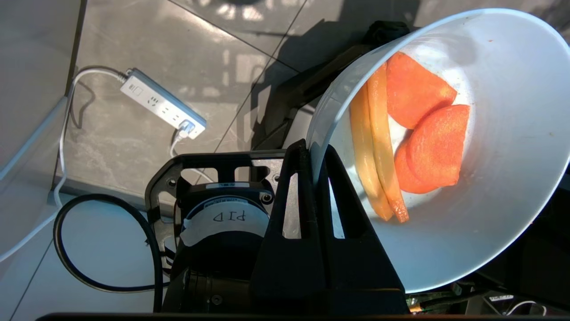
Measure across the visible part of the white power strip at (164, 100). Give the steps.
True size ≈ 6.2 cm
Edges: (156, 114), (170, 93)
Apparent size = sqrt((170 - 156)^2 + (114 - 93)^2) = 25 px
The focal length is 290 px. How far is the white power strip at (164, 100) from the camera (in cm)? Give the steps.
Distance = focal length * true size / apparent size = 290 * 6.2 / 25 = 71.9 cm
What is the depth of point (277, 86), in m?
0.749
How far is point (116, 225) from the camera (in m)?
0.896
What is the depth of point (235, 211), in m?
0.253
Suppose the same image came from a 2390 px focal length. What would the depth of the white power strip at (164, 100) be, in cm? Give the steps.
Distance = focal length * true size / apparent size = 2390 * 6.2 / 25 = 592.7 cm
